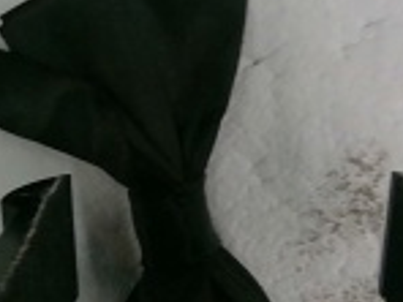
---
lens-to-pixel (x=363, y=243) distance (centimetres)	13
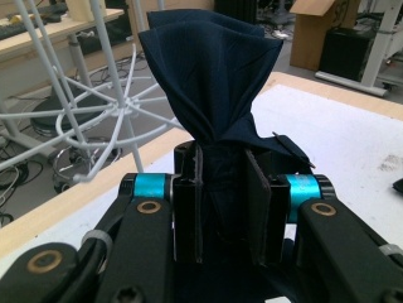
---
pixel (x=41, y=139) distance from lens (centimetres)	168
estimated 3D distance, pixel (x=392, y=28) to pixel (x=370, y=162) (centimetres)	179
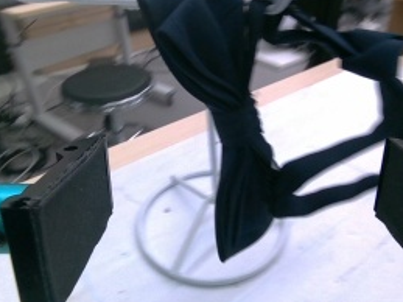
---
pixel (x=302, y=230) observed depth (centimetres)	30
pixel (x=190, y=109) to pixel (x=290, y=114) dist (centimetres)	148
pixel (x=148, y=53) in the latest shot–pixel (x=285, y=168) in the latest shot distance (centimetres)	269
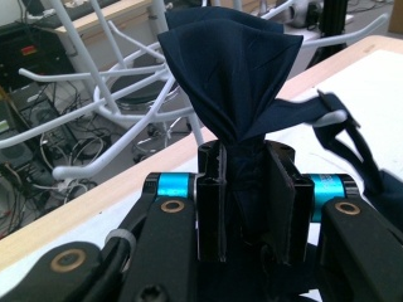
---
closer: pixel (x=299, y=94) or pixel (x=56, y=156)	pixel (x=299, y=94)
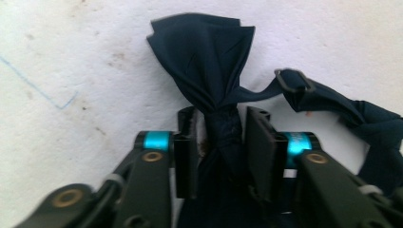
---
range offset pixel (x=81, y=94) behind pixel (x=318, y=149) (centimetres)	4
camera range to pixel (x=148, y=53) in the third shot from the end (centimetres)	268
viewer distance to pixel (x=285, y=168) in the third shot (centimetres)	15
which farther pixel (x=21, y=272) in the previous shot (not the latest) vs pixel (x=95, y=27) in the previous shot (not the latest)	pixel (x=95, y=27) in the previous shot (not the latest)
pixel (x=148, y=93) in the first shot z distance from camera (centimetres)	11
